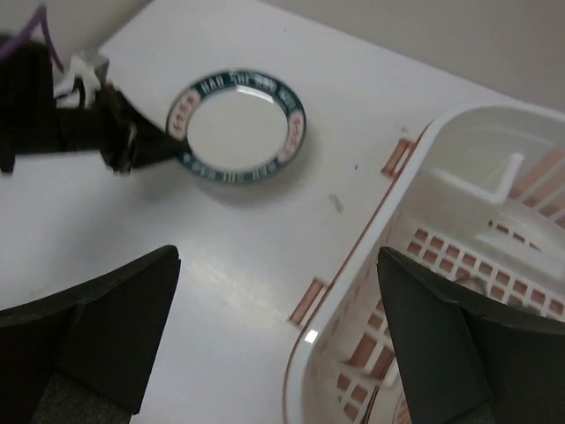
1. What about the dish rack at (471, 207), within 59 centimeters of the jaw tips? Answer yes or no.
Yes
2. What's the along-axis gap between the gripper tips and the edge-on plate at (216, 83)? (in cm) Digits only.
40.8
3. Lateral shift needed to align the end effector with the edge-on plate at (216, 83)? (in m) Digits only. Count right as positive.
-0.110
